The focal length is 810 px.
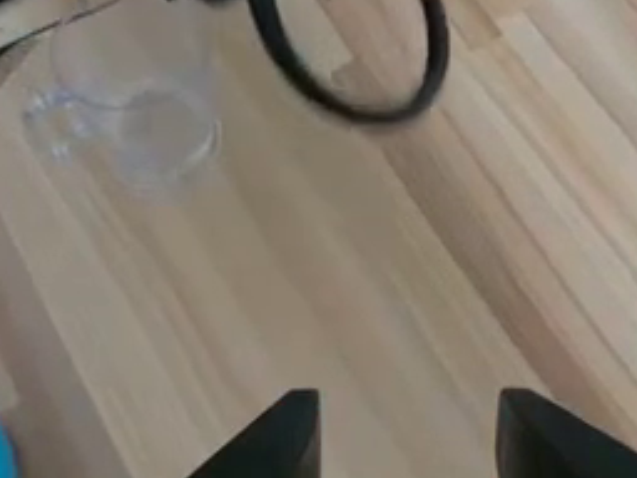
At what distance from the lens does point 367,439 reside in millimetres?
428

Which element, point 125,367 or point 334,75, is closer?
point 125,367

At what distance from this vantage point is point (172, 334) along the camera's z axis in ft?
1.484

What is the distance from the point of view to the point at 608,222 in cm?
49.0

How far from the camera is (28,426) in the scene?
434 mm

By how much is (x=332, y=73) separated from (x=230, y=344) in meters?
0.192

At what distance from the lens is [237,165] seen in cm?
49.6

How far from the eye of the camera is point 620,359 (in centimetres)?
45.4

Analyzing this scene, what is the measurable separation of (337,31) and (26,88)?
0.661ft

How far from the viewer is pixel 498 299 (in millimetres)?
467

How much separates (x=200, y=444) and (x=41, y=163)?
0.199 meters

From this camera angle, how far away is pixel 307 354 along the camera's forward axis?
17.60 inches

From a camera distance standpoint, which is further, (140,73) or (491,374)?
(140,73)

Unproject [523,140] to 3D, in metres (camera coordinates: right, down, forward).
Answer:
(0.130, -0.062, 0.512)

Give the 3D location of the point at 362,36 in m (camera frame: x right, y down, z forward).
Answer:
(0.029, -0.133, 0.540)

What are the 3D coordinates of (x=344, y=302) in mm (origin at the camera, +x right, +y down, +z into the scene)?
(15, 37, 460)

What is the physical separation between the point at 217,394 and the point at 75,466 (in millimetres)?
83

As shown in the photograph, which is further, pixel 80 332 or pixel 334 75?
pixel 334 75

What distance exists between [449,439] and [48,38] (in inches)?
13.99

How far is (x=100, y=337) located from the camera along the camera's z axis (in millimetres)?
452
